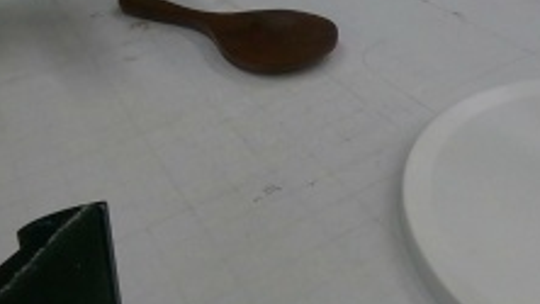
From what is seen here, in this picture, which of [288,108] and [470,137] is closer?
[470,137]

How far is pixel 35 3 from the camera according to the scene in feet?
1.669

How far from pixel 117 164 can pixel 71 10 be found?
9.33 inches

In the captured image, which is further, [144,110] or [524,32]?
[524,32]

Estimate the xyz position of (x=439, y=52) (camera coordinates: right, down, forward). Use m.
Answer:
(0.117, -0.069, 0.364)

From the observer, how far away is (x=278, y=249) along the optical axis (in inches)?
9.38

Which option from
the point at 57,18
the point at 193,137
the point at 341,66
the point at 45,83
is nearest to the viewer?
the point at 193,137

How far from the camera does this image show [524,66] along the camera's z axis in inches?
13.29

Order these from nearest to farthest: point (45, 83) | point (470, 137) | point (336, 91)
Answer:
point (470, 137) → point (336, 91) → point (45, 83)

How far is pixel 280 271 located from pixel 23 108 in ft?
0.754

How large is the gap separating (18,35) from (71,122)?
157 millimetres

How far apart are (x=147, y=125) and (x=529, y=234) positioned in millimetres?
224

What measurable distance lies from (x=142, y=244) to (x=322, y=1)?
279 mm

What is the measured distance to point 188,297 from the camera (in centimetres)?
22.3

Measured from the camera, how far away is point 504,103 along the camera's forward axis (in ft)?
0.952

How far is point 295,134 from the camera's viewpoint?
0.307 meters

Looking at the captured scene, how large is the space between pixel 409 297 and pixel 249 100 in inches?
6.88

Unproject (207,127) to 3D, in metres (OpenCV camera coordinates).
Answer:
(-0.036, -0.014, 0.322)

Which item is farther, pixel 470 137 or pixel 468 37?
pixel 468 37

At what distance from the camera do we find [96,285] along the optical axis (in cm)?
8.9

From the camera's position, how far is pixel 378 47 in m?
0.378

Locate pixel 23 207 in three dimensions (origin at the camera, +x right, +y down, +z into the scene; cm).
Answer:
(-12.8, 3.0, 28.3)

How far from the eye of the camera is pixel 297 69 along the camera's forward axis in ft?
1.197
